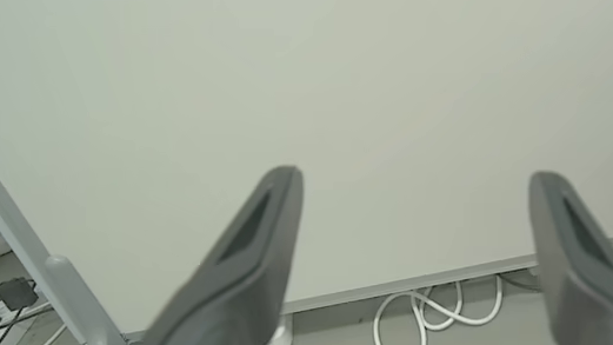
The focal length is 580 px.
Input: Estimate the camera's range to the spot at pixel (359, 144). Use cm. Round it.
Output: about 72 cm
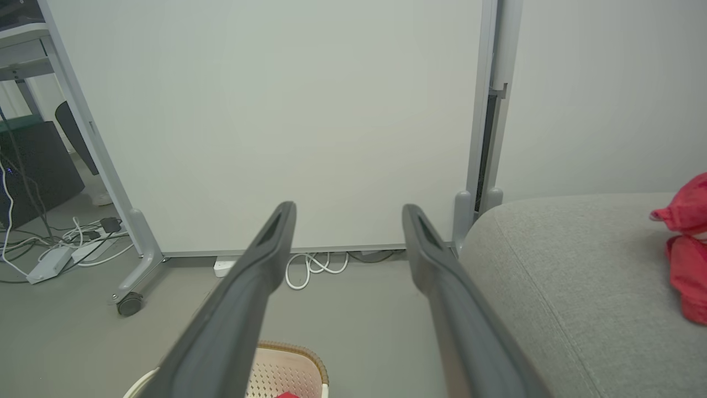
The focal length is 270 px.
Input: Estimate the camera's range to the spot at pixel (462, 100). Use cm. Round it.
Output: about 61 cm
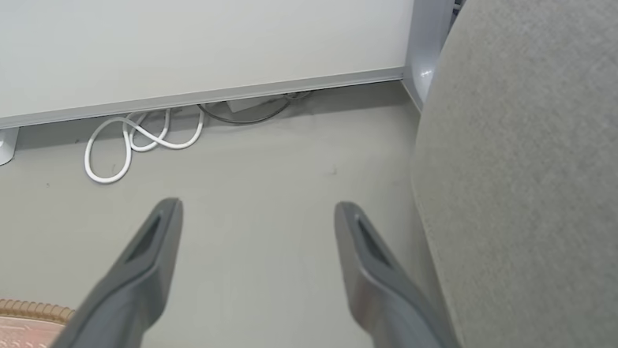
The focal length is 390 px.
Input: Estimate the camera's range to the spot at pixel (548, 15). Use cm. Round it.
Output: about 19 cm
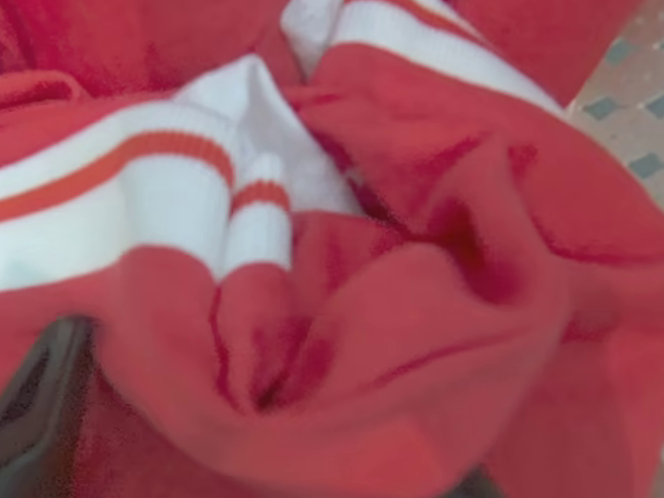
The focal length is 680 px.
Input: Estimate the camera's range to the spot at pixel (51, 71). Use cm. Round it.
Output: about 11 cm
